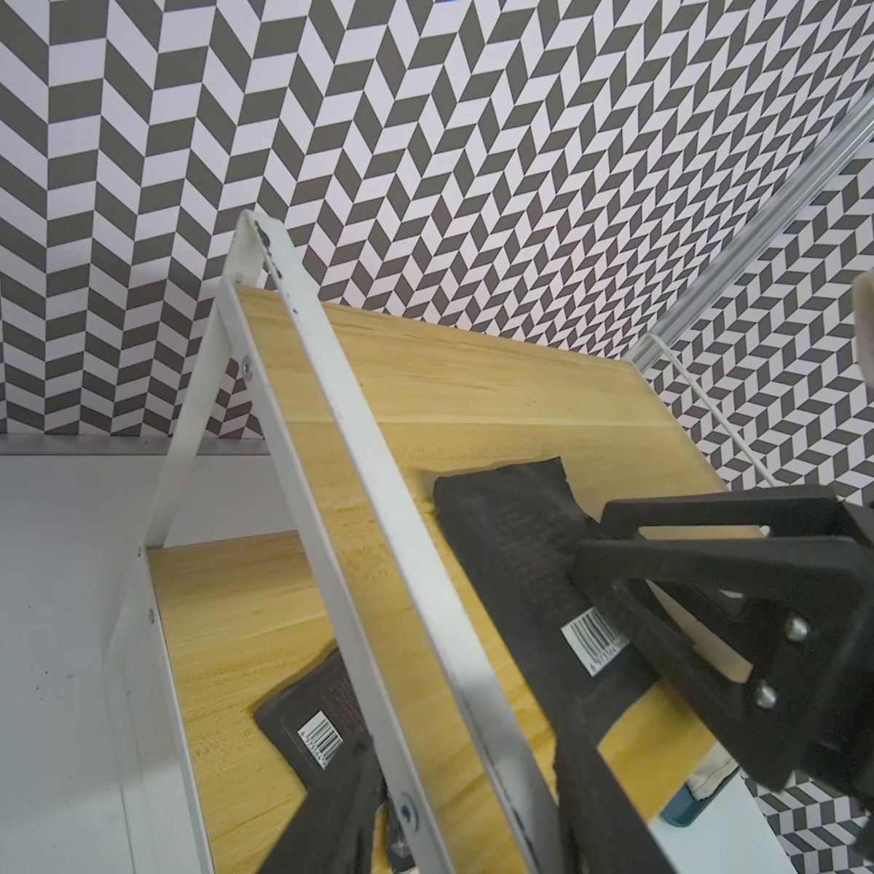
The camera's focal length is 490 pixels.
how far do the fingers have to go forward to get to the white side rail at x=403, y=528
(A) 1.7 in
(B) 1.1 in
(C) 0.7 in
A
